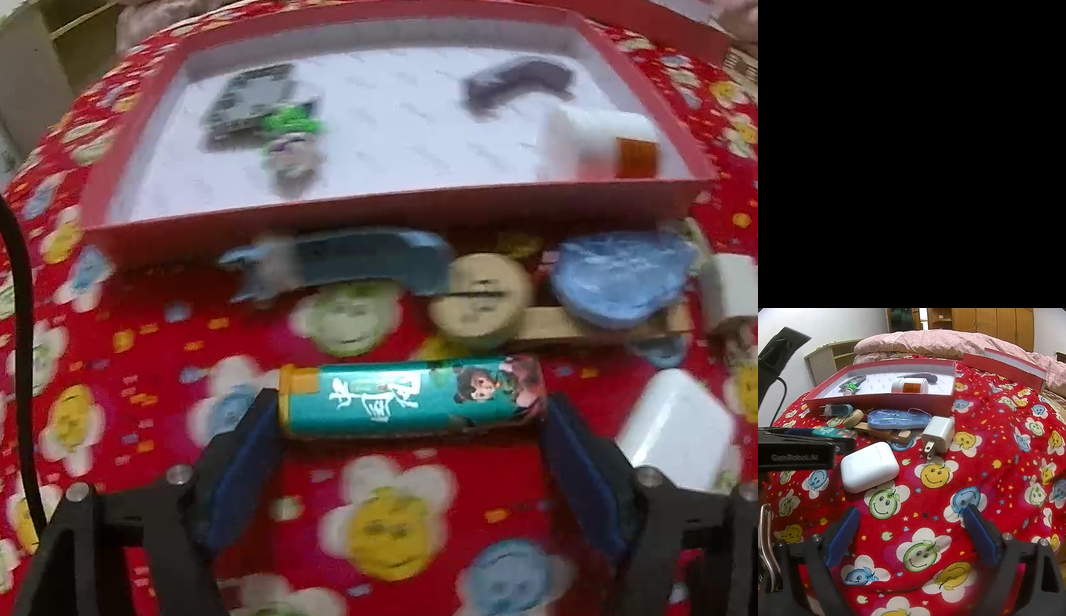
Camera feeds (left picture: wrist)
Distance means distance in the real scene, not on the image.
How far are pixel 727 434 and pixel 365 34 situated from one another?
0.292 metres

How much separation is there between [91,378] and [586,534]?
0.601ft

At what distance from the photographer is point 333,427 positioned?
110mm

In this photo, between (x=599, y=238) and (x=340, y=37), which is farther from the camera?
(x=340, y=37)

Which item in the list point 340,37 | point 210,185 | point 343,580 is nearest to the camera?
point 343,580

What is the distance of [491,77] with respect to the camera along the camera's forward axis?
0.169 m

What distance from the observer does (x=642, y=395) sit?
116mm

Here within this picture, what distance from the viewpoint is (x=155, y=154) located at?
0.598 feet

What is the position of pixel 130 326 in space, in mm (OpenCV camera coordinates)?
(-105, 9, 140)

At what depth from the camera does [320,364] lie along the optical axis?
0.424 ft

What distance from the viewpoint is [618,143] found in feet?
0.387

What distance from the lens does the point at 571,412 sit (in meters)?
0.098

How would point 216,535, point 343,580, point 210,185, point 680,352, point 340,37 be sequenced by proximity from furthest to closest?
point 340,37
point 210,185
point 680,352
point 343,580
point 216,535

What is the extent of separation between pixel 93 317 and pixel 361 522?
145mm

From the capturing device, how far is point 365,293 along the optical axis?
13.9 cm

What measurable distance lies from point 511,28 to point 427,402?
0.834 feet

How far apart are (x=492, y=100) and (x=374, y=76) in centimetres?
7.2

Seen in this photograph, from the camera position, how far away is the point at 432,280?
4.90 inches

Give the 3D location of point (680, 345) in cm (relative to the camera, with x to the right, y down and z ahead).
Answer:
(12.2, 1.7, 12.3)

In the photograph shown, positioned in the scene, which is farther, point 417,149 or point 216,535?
point 417,149

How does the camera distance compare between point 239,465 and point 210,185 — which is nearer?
point 239,465

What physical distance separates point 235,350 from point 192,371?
0.76 inches

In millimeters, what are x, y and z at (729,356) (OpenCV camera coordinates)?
(152, 23, 117)
